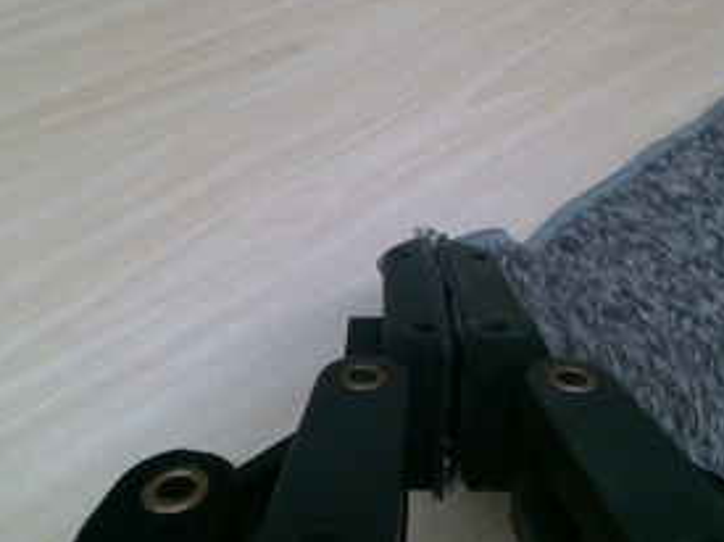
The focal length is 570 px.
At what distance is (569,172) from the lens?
0.185 m

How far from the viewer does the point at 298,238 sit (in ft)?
0.578

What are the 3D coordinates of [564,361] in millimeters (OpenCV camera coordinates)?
(28, 13, 78)

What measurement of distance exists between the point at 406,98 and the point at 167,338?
0.112 metres

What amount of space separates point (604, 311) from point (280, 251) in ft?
0.319

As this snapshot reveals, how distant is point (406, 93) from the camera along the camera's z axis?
0.658 feet

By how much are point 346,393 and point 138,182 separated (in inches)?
5.52

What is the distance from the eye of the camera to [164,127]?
195mm

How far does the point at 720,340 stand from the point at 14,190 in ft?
0.719

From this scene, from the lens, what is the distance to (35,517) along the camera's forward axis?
5.66 inches

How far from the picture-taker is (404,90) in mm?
201

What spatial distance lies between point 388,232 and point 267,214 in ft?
0.126

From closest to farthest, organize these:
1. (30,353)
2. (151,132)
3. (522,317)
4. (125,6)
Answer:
(522,317) → (30,353) → (151,132) → (125,6)

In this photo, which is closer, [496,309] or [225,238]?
[496,309]

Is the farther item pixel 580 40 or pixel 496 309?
pixel 580 40

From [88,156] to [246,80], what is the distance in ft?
0.193

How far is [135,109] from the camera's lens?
19.9 centimetres

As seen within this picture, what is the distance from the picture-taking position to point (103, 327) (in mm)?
165

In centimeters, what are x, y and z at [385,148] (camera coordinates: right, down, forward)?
(0.8, -4.1, 19.0)

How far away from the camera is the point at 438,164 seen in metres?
0.187

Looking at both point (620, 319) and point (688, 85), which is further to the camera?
point (688, 85)

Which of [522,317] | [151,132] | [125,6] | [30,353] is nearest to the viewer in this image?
[522,317]

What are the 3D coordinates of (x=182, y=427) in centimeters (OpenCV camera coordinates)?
(-4.7, 4.1, 15.2)
